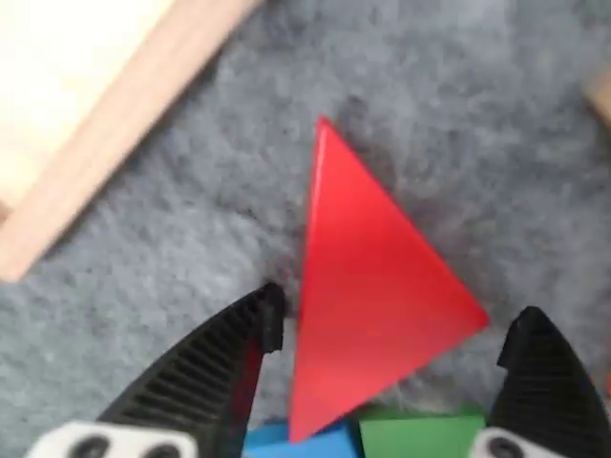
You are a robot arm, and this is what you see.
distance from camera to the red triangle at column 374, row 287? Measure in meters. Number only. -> 0.11
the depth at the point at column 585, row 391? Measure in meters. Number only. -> 0.08
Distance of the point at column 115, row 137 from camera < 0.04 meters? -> no
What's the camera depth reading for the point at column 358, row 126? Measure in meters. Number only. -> 0.09
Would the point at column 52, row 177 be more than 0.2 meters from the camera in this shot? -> no
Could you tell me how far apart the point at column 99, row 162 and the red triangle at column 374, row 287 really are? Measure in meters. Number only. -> 0.07
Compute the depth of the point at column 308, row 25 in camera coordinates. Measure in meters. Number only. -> 0.09
